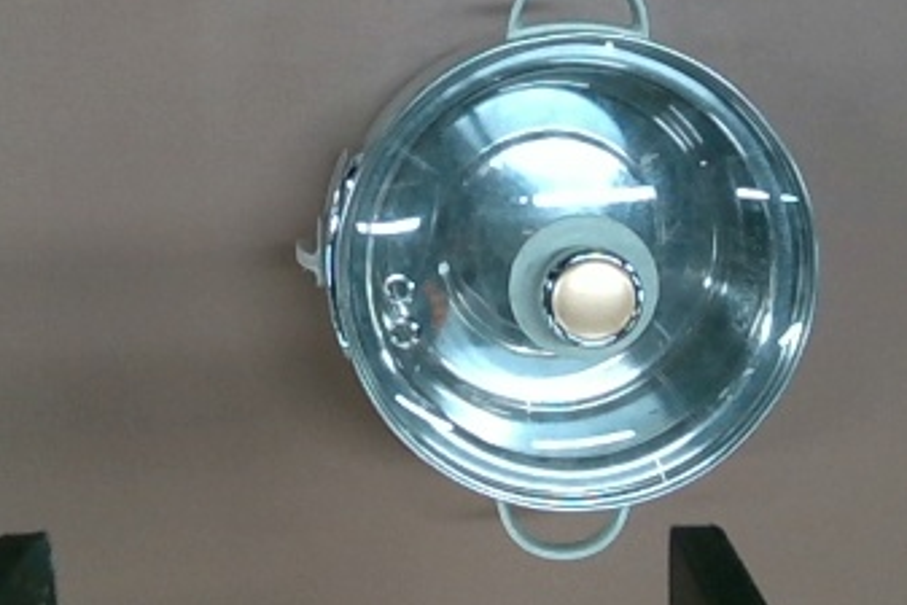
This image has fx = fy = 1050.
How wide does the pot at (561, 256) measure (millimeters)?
Just about 241 mm.
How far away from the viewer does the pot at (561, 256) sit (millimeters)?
Maybe 474 mm.
